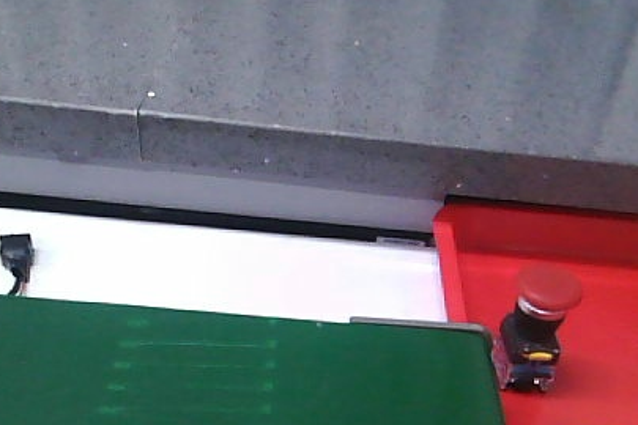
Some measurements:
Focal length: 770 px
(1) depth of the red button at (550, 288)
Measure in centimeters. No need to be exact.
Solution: Close to 45 cm.
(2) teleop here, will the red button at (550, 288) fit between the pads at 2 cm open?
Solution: nope
